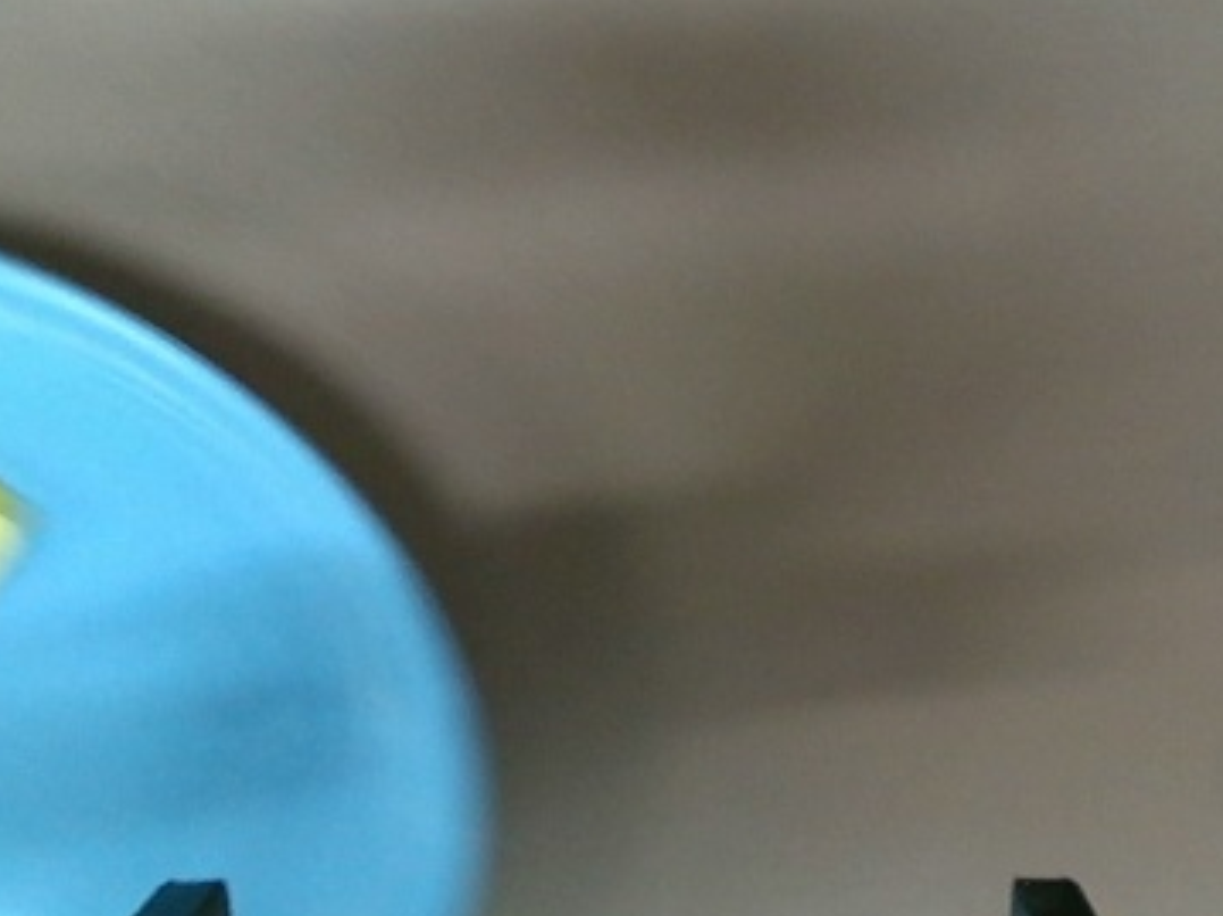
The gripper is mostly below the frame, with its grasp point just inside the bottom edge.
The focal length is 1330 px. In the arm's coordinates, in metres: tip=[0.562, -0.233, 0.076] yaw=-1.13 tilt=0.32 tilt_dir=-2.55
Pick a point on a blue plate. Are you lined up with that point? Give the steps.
Blue plate: pixel (5, 631)
Spot straight below the gripper: (626, 581)
Gap right in the image ≈ -0.107 m
Gap up in the image ≈ 0.002 m
Image right, in the arm's axes = (cos(yaw), sin(yaw)) = (cos(-1.13), sin(-1.13)) = (0.427, -0.904)
Image up, in the arm's axes = (-sin(yaw), cos(yaw)) = (0.904, 0.427)
Move = gap right × image right + gap up × image up = -0.107 × (0.427, -0.904) + 0.002 × (0.904, 0.427) = (-0.044, 0.098) m
New position = tip + move = (0.562, -0.233) + (-0.044, 0.098) = (0.518, -0.135) m
Length of the move = √((-0.044)² + 0.098²) = 0.107 m
Lined up (within 0.02 m)? 0.107 ≥ 0.02, so no
